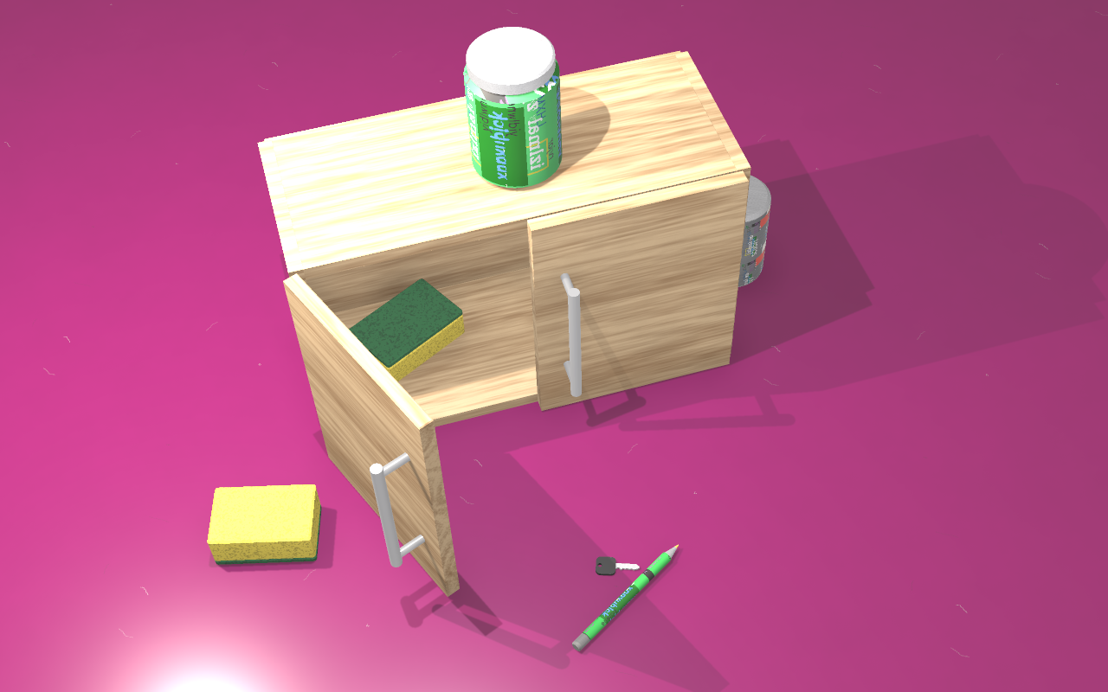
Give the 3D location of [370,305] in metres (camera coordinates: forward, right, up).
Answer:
(1.557, -0.198, 0.043)

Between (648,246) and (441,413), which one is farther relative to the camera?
(441,413)

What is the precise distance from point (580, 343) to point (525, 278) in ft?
0.786

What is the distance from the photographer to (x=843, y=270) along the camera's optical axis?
1588 millimetres

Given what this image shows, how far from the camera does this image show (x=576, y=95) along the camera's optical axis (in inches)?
54.24

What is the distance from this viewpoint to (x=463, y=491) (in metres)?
1.418

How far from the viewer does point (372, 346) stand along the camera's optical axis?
1.474 metres

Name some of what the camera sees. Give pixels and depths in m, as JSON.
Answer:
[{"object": "key", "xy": [611, 566], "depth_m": 1.357}, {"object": "jar", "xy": [513, 106], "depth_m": 1.218}]

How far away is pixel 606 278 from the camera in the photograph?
4.413ft

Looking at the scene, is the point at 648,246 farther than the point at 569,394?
No

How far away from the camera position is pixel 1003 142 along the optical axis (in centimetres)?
170.9

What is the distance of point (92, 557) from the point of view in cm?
138.2

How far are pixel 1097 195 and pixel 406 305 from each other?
0.799 metres

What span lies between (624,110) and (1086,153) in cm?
64.9

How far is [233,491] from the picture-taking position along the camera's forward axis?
137.7cm

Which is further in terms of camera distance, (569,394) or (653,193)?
(569,394)

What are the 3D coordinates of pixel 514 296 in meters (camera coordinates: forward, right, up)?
(1.560, -0.043, 0.054)

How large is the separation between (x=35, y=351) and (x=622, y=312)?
642 mm
